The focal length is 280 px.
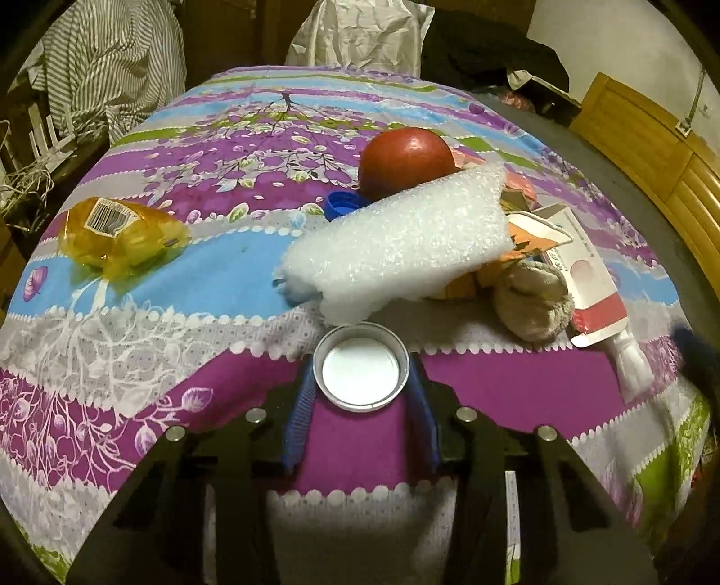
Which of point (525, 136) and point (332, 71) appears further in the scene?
point (332, 71)

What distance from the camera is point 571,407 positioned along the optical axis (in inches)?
4.74

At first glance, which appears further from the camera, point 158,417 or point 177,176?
point 177,176

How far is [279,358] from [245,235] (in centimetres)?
9.5

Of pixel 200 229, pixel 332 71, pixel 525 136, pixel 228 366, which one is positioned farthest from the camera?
pixel 332 71

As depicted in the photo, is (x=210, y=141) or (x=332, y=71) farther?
(x=332, y=71)

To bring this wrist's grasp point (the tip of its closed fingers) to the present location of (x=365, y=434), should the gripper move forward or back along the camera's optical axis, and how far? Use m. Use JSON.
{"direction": "back", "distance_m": 0.028}

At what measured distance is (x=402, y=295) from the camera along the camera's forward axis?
0.366 feet

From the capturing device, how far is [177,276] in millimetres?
133

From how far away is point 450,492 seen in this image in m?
0.09

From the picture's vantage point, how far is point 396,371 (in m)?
0.12

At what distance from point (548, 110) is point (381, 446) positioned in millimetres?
1805

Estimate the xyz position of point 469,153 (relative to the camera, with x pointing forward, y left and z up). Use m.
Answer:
(0.328, -0.149, 0.203)

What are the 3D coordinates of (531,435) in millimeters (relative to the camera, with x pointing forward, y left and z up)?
(66, -52, -42)

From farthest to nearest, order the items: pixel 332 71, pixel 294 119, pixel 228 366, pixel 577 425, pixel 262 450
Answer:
pixel 332 71, pixel 294 119, pixel 577 425, pixel 228 366, pixel 262 450

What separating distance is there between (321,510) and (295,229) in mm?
157

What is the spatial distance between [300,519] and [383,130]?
0.41m

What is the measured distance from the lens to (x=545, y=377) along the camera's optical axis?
13.3cm

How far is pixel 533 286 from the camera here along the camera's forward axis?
4.84 inches

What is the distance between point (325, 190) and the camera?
0.21 m

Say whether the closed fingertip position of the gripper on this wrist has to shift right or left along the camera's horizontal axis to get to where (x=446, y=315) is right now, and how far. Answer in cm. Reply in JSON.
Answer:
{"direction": "right", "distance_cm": 4.7}

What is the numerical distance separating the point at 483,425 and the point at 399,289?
2.38 inches

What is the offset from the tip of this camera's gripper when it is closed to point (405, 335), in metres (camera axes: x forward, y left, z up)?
(0.006, -0.022, 0.017)

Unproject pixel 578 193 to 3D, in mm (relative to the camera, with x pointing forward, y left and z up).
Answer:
(381, -412, 202)

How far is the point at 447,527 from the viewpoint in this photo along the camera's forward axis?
0.08 metres

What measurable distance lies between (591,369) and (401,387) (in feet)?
0.49

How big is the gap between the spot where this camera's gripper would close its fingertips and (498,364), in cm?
7.4
